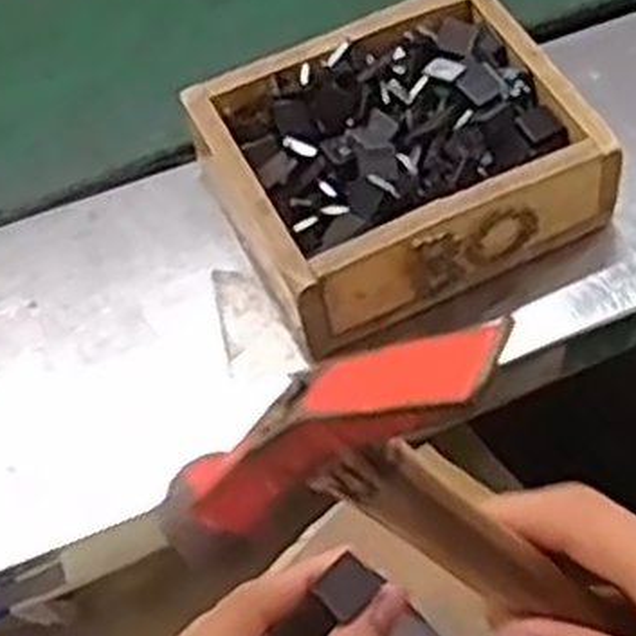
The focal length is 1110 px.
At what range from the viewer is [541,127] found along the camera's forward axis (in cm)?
57.3

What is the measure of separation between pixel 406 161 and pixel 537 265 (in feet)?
0.295

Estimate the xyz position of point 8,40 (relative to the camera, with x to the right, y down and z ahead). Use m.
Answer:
(-0.200, -0.182, 0.744)

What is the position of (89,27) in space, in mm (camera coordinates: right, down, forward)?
(-147, -189, 733)

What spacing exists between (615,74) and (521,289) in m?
0.155

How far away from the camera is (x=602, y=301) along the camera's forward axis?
56.1cm

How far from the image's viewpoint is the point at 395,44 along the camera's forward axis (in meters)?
0.593

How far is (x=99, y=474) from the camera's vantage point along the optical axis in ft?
1.749

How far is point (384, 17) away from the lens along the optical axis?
1.971 ft

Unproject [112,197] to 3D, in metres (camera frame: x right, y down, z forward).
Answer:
(-0.113, -0.068, 0.632)

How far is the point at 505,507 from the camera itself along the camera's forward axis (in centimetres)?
31.4

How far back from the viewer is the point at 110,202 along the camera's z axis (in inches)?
24.79

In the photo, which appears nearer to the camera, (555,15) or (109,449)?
(109,449)

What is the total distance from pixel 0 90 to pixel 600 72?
378 mm

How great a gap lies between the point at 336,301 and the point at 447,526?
0.772ft

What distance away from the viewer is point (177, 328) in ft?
1.887

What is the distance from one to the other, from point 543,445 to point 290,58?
0.740m

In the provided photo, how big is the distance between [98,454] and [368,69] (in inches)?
9.34

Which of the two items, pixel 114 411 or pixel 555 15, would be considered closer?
pixel 114 411

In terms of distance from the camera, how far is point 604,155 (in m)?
0.533
